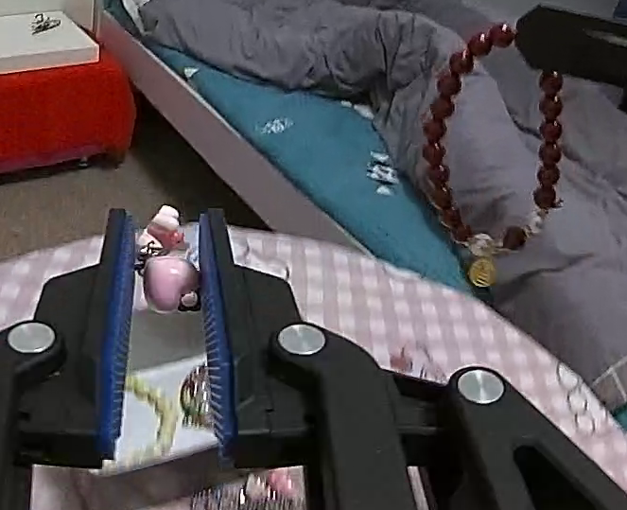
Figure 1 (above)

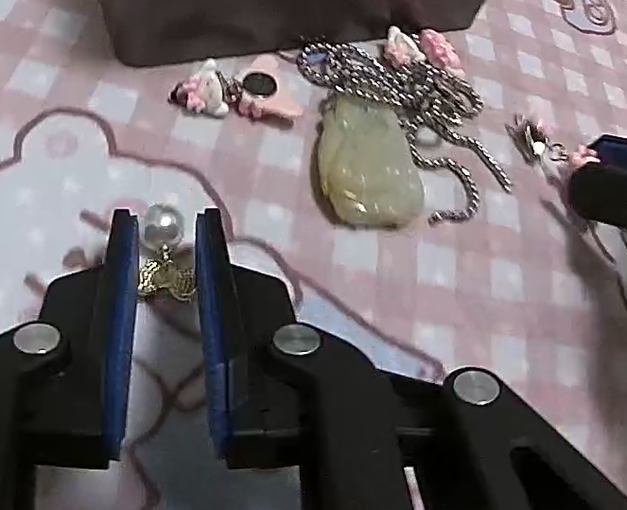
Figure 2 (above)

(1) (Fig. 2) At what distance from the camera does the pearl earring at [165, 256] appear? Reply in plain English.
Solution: Along the camera's viewing axis, the pearl earring at [165, 256] is 13.2 cm out.
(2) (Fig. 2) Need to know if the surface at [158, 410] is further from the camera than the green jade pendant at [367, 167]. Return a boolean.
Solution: False
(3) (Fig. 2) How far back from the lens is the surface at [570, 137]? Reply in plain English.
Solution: From where the picture was taken, the surface at [570, 137] is about 20.3 cm away.
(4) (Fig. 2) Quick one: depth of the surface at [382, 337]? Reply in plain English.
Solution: Judging by eye, the surface at [382, 337] is 14.5 cm from the camera.
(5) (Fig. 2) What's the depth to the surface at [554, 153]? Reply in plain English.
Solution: The surface at [554, 153] lies at roughly 19.5 cm from the camera.
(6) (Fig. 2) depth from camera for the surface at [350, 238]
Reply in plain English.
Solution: The estimated depth of the surface at [350, 238] from the camera is 15.4 cm.
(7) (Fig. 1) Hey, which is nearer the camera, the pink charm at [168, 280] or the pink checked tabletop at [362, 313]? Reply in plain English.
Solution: Looking at the pink charm at [168, 280] and the pink checked tabletop at [362, 313], the camera sits closer to the pink charm.
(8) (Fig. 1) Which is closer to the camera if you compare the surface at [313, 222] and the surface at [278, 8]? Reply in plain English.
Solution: Between the surface at [313, 222] and the surface at [278, 8], the one that comes first in depth is the surface at [313, 222].
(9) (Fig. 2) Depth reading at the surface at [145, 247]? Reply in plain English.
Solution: In camera coordinates, the surface at [145, 247] has a depth of 13.0 cm.
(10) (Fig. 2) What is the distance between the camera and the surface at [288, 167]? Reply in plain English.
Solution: The surface at [288, 167] is at a depth of 15.7 cm.
